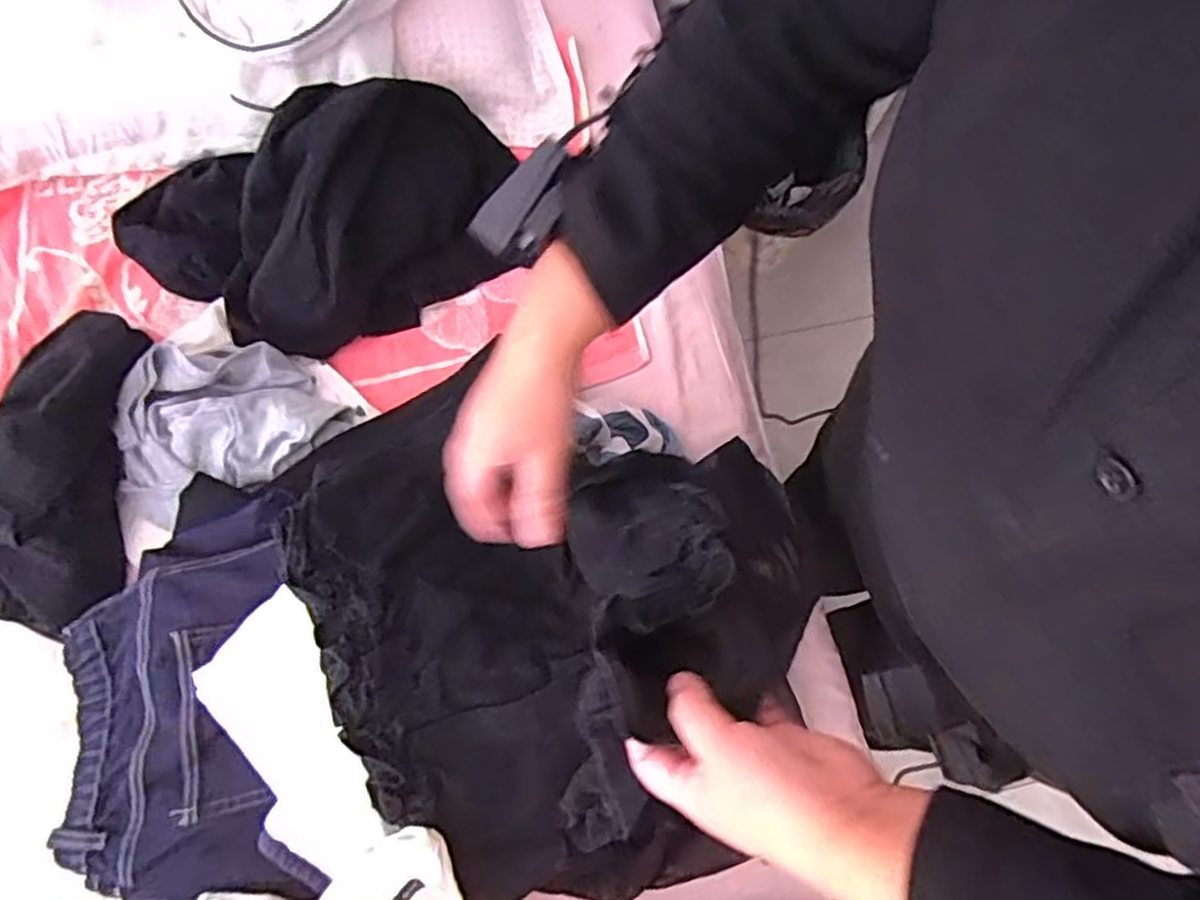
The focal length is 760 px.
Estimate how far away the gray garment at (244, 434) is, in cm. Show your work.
Endpoints: (122, 532), (357, 393)
True size ≈ 27.9 cm
Size in pixels = √((357 - 122)² + (532 - 393)²) = 273 px
Depth = focal length · true size / size in pixels = 760 · 27.9 / 273 = 77.7 cm
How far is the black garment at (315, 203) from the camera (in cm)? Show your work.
Endpoints: (170, 293), (466, 103)
True size ≈ 37.9 cm
Size in pixels = √((466 - 170)² + (293 - 103)²) = 352 px
Depth = focal length · true size / size in pixels = 760 · 37.9 / 352 = 81.8 cm
